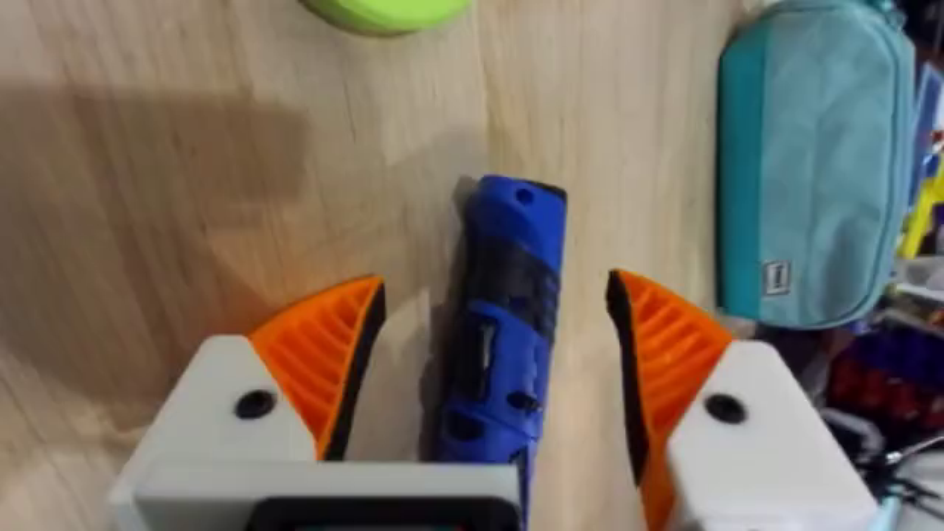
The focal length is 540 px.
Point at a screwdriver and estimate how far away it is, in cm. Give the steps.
Position in the image: (503, 319)
Edge pixels: (451, 343), (551, 357)
Apparent size = sqrt((551 - 451)**2 + (357 - 343)**2) = 101 px
Physical size ~ 4.1 cm
Distance from the camera = focal length * physical size / apparent size = 540 * 4.1 / 101 = 21.9 cm
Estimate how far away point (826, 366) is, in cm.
46.3
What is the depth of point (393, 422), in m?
0.225
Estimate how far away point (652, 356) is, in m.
0.168
